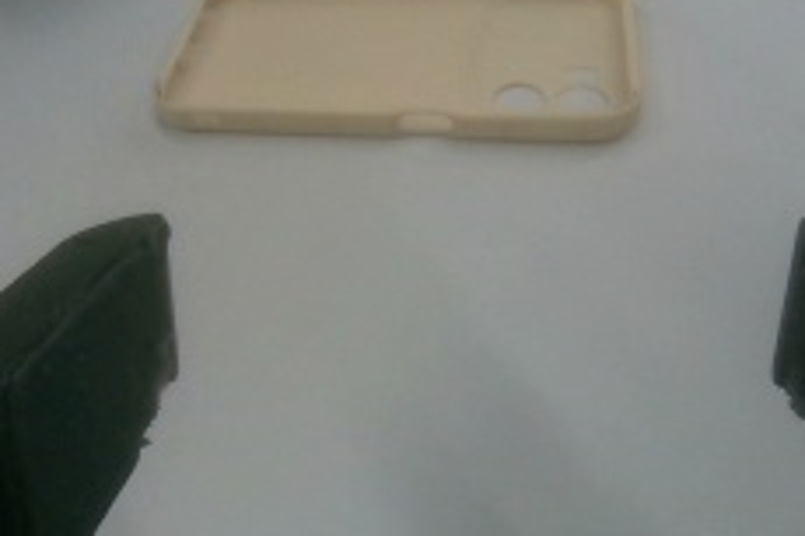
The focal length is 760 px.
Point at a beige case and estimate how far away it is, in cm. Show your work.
Pixel: (362, 54)
Edges: (176, 57), (635, 57)
Size in the image = 635 - 176 = 459 px
Actual size ≈ 17.0 cm
Distance = focal length * actual size / size in the image = 760 * 17.0 / 459 = 28.1 cm
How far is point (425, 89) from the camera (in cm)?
27.2
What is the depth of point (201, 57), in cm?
29.4
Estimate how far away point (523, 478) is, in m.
0.181
